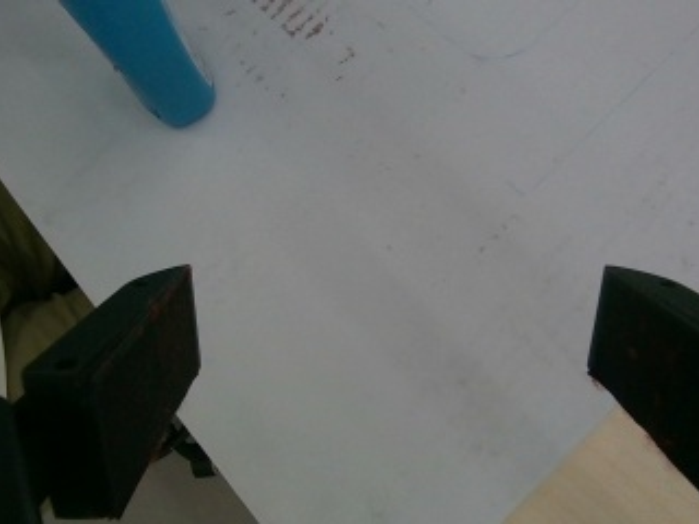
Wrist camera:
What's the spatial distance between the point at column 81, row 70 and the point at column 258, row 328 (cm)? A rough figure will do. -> 23 centimeters
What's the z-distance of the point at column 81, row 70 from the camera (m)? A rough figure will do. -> 0.34 meters
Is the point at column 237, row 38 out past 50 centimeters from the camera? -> Nope
